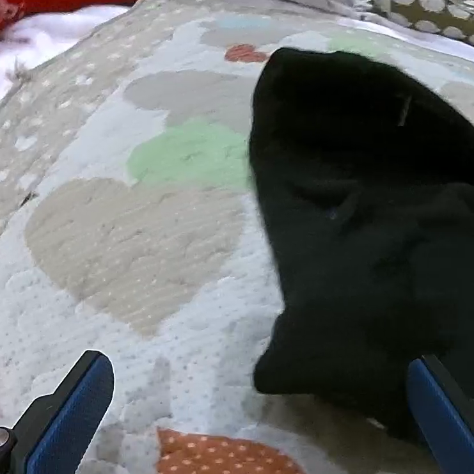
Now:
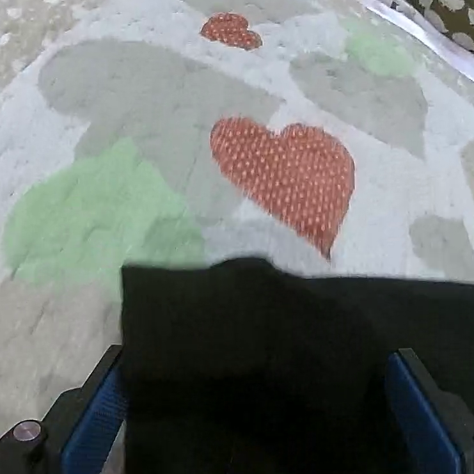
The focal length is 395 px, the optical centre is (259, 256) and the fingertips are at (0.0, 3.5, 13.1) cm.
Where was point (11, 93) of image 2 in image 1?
[107, 106]
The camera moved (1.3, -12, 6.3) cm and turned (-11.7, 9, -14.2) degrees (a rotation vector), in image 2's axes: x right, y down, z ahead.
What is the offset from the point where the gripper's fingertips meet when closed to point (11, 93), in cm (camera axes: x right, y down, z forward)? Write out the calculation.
Same point in image 1: (107, 106)
Lens distortion: large, but it has little effect on this depth
With the camera's turn undone = (107, 106) rotated by (11.7, -9, 14.2) degrees = (69, -61)
Disparity in y = -61 - 93 = -154 px
Pixels from centre = -61 - 256 = -317 px
Depth = (focal length * move down - pixels from centre * move ahead) / disparity = (395 * (-12) - (-317) * 6.3) / (-154) = (-4740 - (-1997.1)) / (-154) = -2742.9 / (-154) = 17.8 cm
Right of the camera: about -14.1 cm
Down from the camera: about -9.3 cm
Offset = (right, down, depth) - fingertips = (-14.1, -9.3, 17.8) - (0.0, 3.5, 13.1) = (-14.1, -12.8, 4.7) cm
Between the fingers? no
